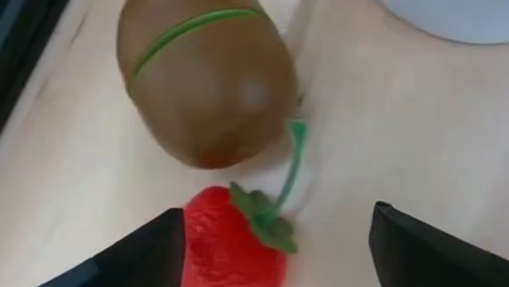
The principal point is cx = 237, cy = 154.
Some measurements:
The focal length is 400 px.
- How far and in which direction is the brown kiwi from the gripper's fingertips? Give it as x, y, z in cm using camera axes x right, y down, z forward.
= (-1.9, -4.3, -0.3)
